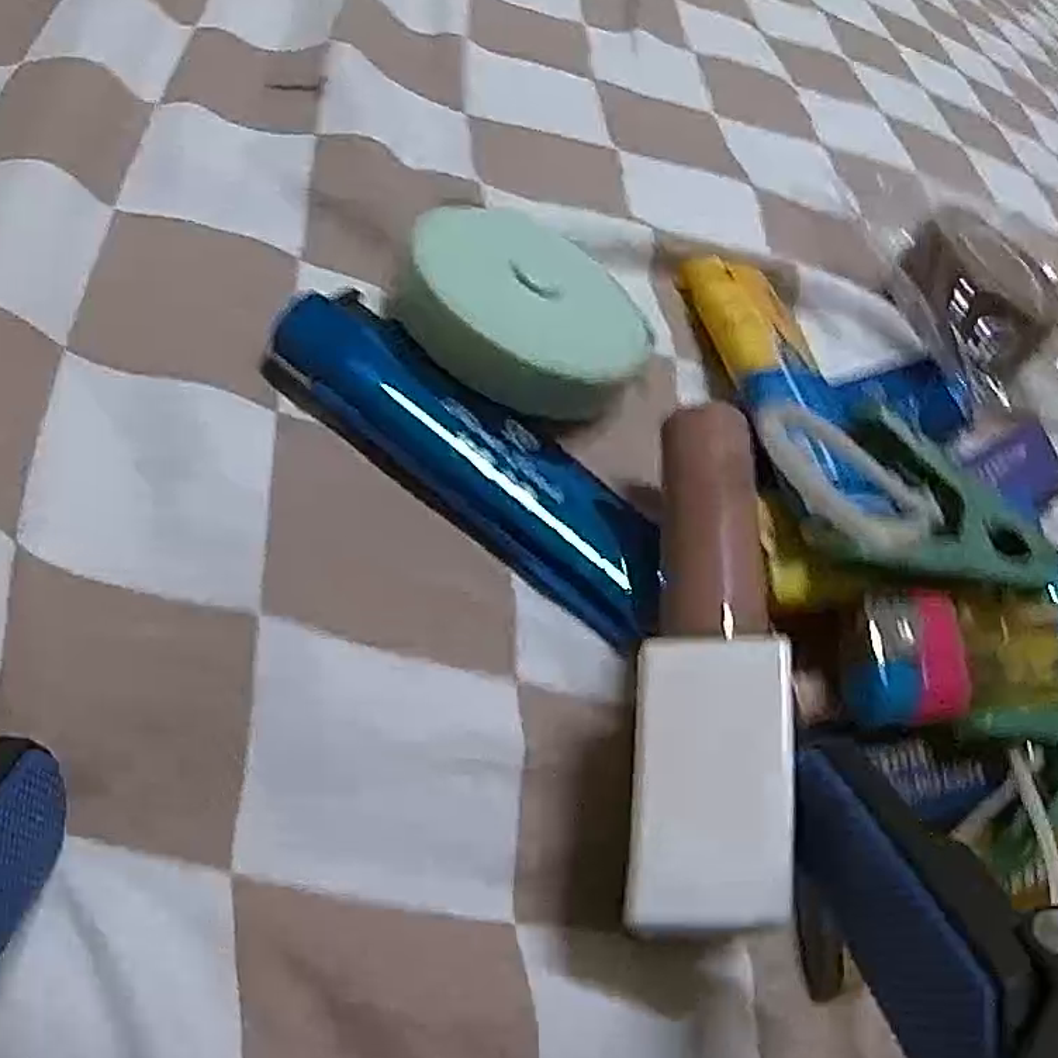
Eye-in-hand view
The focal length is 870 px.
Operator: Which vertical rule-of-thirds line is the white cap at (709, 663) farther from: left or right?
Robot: left
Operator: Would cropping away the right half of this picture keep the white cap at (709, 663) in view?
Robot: no
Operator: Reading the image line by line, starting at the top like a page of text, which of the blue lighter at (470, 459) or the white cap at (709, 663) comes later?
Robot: the white cap
